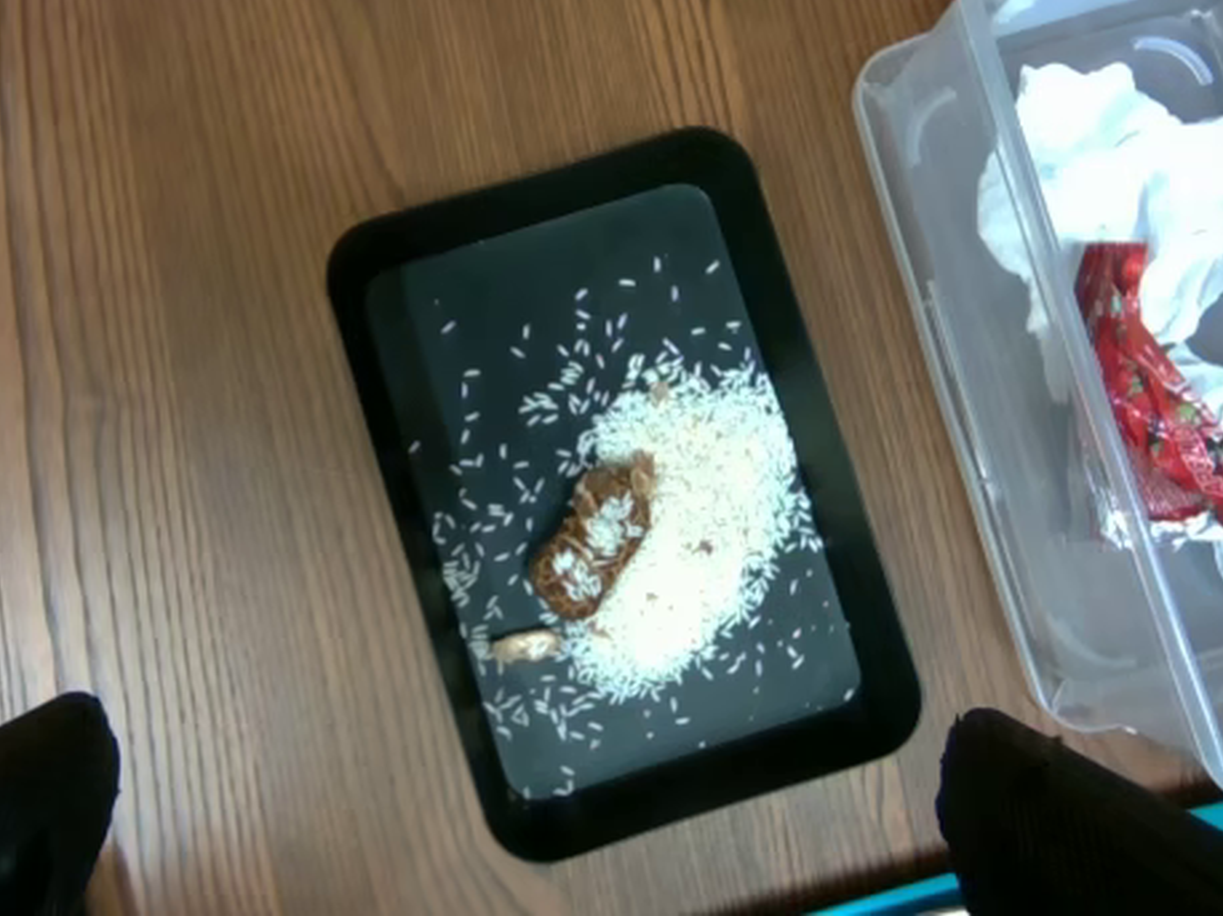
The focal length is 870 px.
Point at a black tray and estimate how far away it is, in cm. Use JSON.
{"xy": [471, 265], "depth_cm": 39.6}
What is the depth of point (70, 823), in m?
0.087
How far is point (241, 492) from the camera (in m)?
0.391
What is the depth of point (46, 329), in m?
0.394
